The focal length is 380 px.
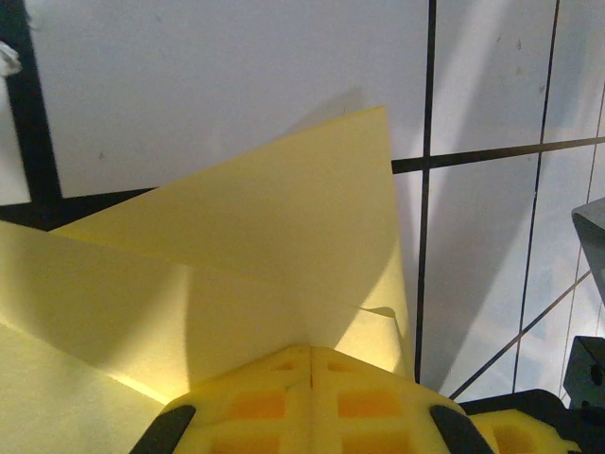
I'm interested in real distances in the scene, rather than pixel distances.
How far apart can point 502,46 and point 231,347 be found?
141mm

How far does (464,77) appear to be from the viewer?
4.85 inches

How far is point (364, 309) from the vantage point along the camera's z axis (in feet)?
0.345

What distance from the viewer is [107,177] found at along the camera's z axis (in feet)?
0.194

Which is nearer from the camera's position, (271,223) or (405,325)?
(271,223)

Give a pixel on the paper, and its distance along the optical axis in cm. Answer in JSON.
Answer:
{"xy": [285, 237], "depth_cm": 8.3}

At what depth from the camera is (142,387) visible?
0.221ft

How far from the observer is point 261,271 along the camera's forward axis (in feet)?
0.263

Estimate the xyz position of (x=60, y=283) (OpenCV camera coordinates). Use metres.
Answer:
(-0.037, 0.008, 0.057)

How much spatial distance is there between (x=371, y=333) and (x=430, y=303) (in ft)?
0.113

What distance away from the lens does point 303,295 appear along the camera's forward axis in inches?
3.51

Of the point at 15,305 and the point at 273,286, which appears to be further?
the point at 273,286

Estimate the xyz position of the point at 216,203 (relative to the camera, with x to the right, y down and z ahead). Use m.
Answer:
(-0.016, -0.005, 0.071)

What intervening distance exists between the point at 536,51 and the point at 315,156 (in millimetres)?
134

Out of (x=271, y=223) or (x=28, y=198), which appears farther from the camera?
(x=271, y=223)

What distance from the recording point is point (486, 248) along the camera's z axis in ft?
0.512

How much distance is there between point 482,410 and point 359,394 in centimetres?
7.0

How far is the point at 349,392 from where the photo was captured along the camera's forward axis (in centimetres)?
7.1
